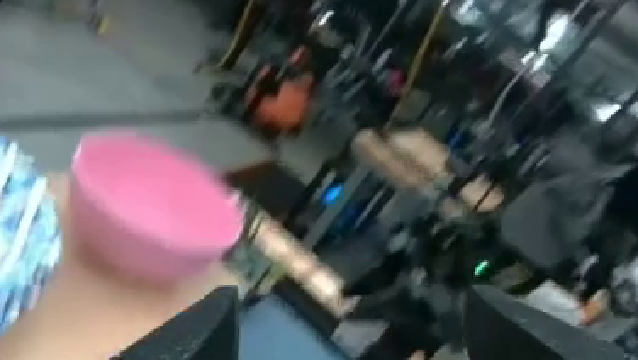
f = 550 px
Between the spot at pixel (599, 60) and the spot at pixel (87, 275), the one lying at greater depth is the spot at pixel (599, 60).
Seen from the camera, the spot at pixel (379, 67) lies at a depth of 509.3 cm.
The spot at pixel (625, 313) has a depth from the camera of 192.3 cm.
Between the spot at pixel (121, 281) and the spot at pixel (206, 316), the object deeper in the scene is the spot at pixel (121, 281).
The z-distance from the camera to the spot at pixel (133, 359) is 7.0 cm.
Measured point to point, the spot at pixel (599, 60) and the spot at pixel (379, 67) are 186.3 cm apart.
